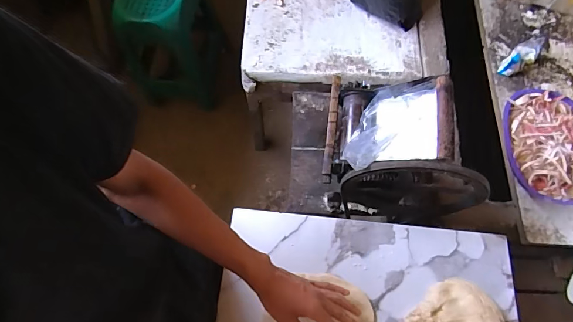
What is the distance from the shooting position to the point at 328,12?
117.7 cm

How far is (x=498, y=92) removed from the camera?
1030mm

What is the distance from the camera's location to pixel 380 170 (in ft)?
1.96

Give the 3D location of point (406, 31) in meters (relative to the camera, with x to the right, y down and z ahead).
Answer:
(0.372, -0.401, 1.131)

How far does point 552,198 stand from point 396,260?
459 mm

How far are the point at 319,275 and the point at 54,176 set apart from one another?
0.47 meters

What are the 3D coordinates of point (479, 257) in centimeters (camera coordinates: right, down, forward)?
(33.9, 16.9, 63.7)

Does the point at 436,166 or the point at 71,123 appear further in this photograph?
the point at 436,166

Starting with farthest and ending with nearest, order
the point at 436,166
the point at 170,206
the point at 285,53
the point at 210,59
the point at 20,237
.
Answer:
the point at 210,59
the point at 285,53
the point at 436,166
the point at 170,206
the point at 20,237

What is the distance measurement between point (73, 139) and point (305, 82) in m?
0.89

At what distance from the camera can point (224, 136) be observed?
160.1cm

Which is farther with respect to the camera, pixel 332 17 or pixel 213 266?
pixel 332 17

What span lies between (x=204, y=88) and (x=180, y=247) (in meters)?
1.21

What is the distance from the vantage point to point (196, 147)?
1563 mm

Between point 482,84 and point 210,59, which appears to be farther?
point 210,59

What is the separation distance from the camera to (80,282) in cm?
27.7

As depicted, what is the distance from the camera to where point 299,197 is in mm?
919

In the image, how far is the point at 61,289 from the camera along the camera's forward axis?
25.4cm

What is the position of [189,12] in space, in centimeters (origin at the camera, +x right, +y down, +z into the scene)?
(-39.7, -61.0, 149.7)

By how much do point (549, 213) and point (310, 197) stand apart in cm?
58.5

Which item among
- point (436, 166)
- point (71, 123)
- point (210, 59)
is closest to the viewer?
point (71, 123)

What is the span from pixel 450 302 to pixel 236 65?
1306 millimetres

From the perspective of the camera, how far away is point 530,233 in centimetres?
85.5
